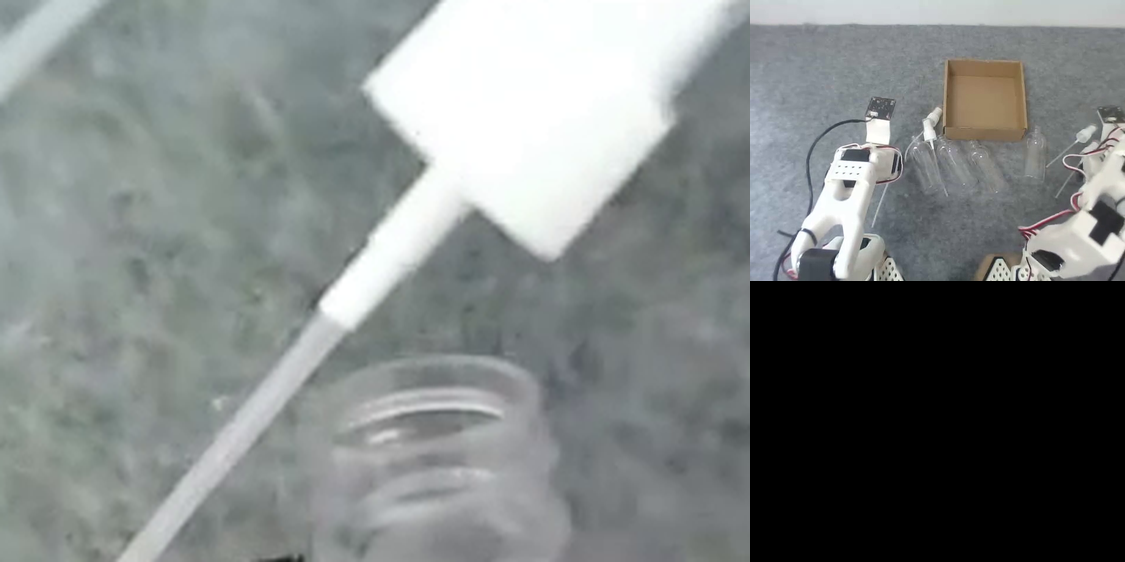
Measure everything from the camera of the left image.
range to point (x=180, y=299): 5.1 inches.
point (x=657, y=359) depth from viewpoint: 5.1 inches.
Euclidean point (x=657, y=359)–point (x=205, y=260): 1.9 inches.
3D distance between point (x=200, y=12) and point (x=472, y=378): 1.7 inches.
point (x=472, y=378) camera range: 5.1 inches.
